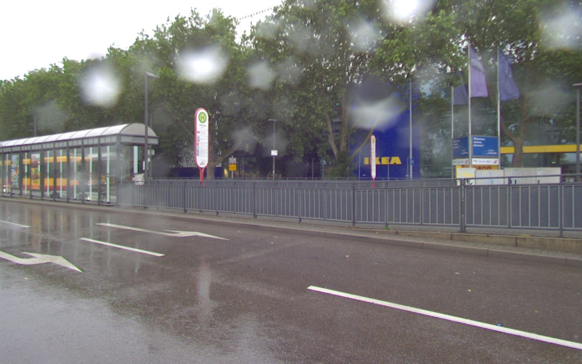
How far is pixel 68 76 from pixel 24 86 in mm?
19889

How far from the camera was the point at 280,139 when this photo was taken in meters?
46.1

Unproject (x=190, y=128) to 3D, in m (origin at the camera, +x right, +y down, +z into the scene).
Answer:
(-13.48, -6.89, 52.34)

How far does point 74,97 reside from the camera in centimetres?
4977

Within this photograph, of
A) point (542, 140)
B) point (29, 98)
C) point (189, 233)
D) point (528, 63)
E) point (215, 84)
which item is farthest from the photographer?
point (29, 98)

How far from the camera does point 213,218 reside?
433 inches

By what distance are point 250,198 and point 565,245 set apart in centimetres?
656

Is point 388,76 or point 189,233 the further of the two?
point 388,76

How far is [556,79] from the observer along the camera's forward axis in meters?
34.9

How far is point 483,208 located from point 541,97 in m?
30.4

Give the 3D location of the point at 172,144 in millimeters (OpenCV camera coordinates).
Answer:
(-14712, -4439, 48455)

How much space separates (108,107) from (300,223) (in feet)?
135

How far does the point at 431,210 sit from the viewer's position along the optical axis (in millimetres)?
7778

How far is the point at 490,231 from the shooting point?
7.30m

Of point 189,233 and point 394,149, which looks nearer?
point 189,233

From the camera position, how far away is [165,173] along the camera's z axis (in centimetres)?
6864

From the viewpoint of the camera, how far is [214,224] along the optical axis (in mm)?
10391

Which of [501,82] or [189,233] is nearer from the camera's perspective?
[189,233]

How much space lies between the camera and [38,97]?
2143 inches

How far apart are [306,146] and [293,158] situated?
194 inches

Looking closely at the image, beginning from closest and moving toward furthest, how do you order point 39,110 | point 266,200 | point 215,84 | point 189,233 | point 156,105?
point 266,200 < point 189,233 < point 215,84 < point 156,105 < point 39,110

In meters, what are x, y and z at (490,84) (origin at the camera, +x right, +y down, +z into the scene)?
(18.19, -8.73, 37.99)

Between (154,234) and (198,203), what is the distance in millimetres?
2493
